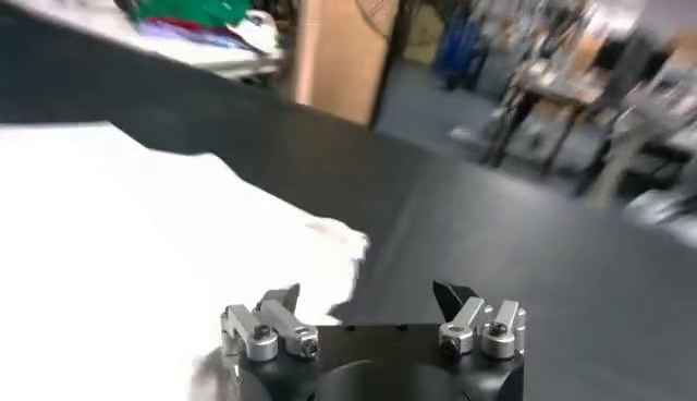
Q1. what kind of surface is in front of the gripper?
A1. it's a dark, smooth tabletop in a cluttered indoor room.

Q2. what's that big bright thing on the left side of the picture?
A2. it looks like a piece of white cloth, washed out by the light.

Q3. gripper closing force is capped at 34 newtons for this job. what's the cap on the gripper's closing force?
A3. 34 newtons

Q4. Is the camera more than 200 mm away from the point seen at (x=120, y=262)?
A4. Yes.

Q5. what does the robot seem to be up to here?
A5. handling a piece of cloth, it seems

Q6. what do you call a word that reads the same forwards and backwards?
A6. a palindrome

